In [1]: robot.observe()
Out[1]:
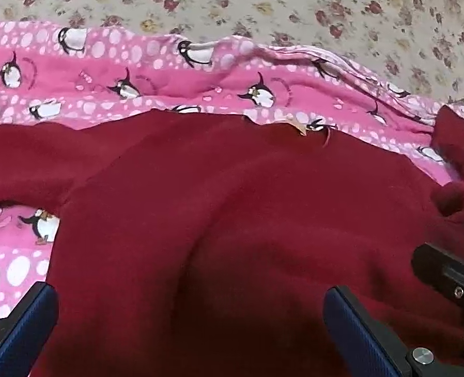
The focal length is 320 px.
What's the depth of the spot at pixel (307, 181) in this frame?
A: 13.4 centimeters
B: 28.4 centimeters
B
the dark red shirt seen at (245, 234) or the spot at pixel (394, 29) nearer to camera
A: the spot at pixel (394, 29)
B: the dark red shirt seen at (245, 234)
B
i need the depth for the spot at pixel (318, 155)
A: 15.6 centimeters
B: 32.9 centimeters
B
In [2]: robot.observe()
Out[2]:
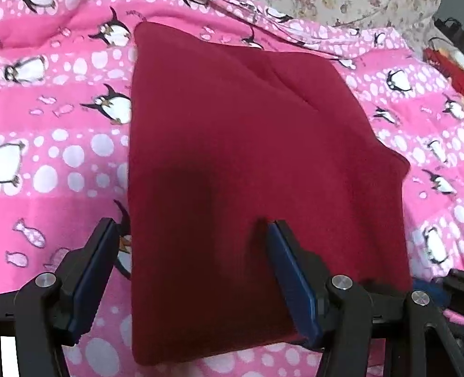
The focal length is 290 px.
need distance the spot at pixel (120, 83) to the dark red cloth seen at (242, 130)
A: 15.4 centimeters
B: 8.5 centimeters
A
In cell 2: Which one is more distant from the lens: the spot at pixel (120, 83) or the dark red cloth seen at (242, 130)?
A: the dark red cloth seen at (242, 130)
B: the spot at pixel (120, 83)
B
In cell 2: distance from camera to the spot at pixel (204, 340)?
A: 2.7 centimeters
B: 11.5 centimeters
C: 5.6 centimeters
B
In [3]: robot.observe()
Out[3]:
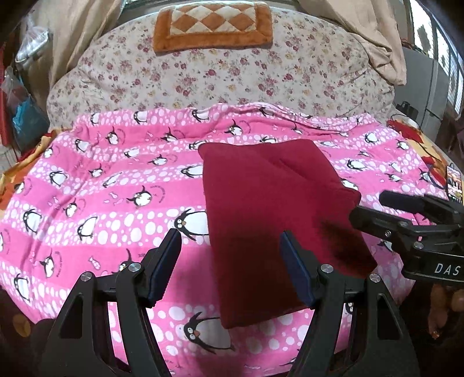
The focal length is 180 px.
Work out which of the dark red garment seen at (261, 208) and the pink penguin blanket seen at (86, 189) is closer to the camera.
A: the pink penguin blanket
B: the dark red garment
B
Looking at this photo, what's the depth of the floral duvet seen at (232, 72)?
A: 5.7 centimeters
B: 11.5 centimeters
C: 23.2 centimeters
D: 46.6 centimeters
D
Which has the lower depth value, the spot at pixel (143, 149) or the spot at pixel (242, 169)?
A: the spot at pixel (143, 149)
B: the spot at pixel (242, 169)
B
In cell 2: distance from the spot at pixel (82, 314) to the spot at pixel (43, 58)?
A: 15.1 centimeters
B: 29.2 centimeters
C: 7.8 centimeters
B
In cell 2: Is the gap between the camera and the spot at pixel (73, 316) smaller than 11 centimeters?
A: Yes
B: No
A
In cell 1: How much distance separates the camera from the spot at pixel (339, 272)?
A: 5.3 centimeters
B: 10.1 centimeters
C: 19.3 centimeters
C
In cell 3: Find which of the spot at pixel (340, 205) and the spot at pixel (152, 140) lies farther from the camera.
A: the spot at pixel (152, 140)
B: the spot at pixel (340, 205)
A
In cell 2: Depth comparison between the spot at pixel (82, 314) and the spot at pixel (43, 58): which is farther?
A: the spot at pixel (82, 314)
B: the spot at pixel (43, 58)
B
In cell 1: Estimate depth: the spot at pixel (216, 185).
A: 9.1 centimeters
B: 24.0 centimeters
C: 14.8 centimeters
B
